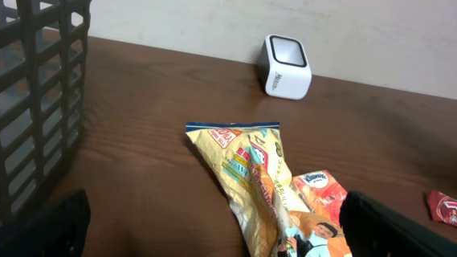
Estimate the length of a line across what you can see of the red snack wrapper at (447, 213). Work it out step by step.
Real size ≈ 3.4 cm
Opposite edges: (445, 223), (453, 198)
Apparent size = √((453 - 445)² + (223 - 198)²) = 26 px
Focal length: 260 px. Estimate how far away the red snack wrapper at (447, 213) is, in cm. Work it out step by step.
Distance = focal length × real size / apparent size = 260 × 3.4 / 26 = 34.0 cm
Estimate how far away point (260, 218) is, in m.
0.245
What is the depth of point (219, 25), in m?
0.575
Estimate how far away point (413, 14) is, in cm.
59.8
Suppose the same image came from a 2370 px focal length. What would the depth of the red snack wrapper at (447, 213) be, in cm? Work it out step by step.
Distance = focal length × real size / apparent size = 2370 × 3.4 / 26 = 309.9 cm
